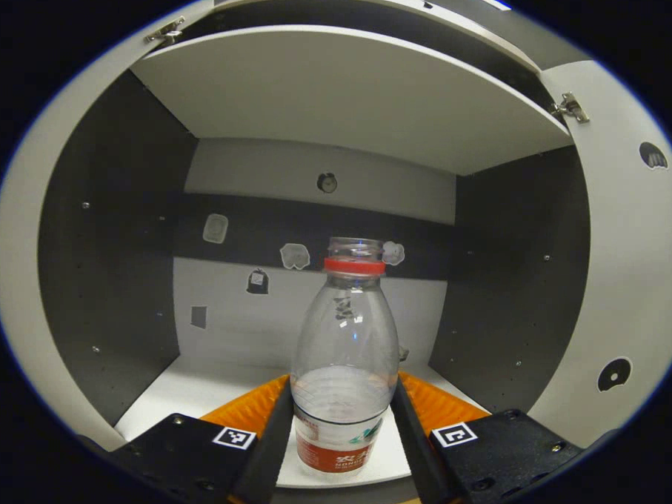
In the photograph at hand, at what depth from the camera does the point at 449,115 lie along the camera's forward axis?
0.21 metres

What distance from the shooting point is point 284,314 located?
0.37 m

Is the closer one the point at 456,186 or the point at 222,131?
the point at 222,131

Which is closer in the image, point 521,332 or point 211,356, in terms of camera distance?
point 521,332

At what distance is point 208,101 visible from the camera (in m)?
0.21

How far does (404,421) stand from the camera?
3.27 inches

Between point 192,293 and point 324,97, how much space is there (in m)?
0.38

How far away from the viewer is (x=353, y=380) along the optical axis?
0.303 ft

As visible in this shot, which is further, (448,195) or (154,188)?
(448,195)

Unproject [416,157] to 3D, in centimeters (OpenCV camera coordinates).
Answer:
(13.8, -18.7, 36.3)

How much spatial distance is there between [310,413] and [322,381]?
2.6cm

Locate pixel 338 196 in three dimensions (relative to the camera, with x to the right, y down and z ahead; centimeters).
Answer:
(0.4, -10.3, 37.2)

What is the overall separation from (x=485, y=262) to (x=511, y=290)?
7.6cm

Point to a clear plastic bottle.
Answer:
(344,360)

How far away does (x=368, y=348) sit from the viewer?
96 millimetres

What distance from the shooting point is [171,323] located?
0.31 m

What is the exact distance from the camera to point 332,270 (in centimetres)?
10.4

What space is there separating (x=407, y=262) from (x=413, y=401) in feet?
1.07
